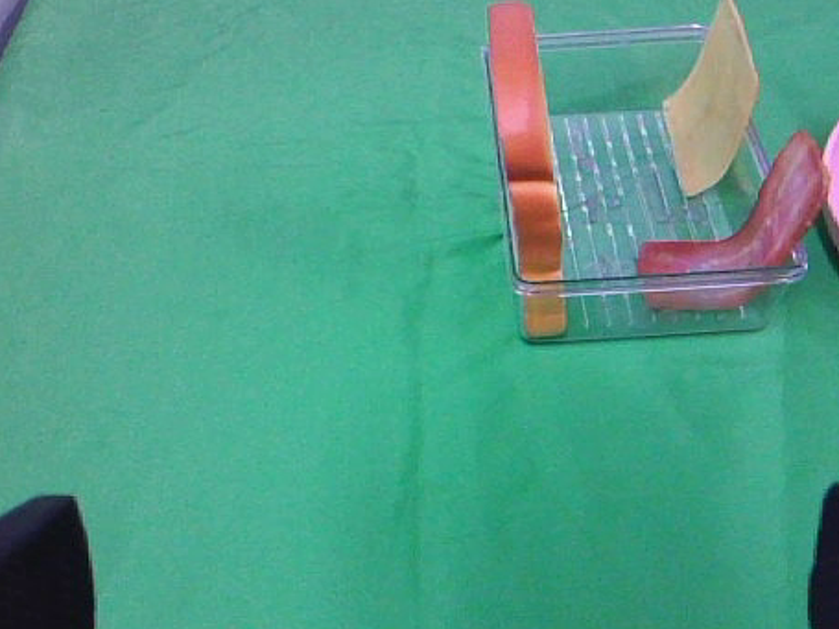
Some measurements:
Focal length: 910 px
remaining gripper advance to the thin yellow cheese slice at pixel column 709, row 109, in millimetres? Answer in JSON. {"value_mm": 398}
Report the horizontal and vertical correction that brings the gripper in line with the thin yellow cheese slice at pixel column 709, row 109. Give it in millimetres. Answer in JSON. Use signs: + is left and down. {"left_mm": -146, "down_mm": 0}
